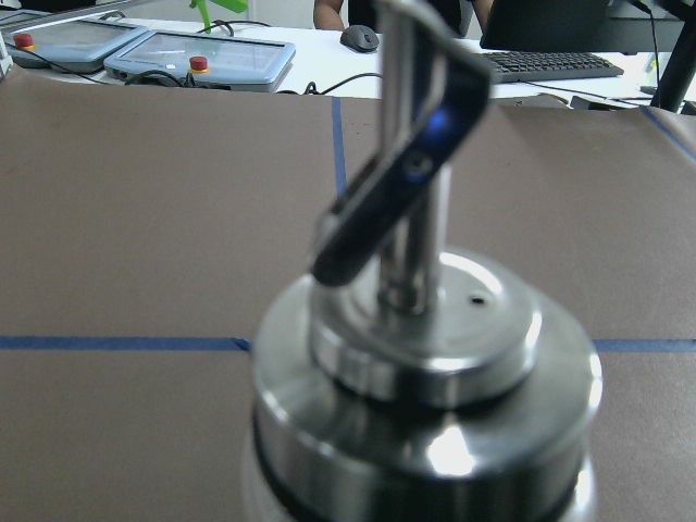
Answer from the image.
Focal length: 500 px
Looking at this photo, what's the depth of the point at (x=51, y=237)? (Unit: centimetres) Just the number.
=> 36.5
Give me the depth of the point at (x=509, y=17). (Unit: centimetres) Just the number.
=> 68.5
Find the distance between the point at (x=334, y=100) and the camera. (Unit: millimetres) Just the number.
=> 614
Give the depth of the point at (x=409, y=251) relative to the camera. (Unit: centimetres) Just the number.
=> 12.2
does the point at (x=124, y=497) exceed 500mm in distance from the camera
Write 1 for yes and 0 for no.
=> 0
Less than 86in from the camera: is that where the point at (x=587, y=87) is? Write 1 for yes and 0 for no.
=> 1
